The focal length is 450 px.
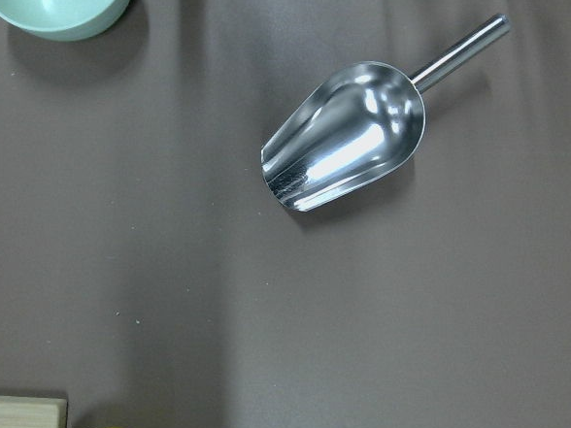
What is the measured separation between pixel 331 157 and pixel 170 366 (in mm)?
227

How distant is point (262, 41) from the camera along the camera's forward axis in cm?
42.3

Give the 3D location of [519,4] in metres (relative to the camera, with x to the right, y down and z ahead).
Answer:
(0.222, -0.199, 0.425)

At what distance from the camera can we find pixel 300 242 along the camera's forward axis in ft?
1.31

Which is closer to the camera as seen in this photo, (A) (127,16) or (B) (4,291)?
(B) (4,291)

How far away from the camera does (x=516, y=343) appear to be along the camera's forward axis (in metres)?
0.38

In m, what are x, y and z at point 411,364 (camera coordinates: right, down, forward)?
(0.107, 0.129, 0.383)

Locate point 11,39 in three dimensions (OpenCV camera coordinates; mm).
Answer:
(-262, -167, 426)

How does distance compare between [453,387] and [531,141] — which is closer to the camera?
[453,387]

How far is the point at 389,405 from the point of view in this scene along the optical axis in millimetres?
379

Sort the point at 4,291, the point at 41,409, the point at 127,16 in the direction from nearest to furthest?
the point at 41,409
the point at 4,291
the point at 127,16

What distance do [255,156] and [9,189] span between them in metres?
0.23

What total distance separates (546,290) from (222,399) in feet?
0.96

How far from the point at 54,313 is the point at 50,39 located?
0.797ft

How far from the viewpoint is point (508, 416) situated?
1.235 feet

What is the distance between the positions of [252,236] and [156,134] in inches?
5.10

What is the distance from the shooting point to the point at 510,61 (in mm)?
417

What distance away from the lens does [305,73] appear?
418 mm

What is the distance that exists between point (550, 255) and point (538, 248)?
1.1cm

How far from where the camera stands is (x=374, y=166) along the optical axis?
38.3cm

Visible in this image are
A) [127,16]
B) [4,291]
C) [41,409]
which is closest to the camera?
[41,409]

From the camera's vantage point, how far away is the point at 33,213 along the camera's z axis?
404 mm
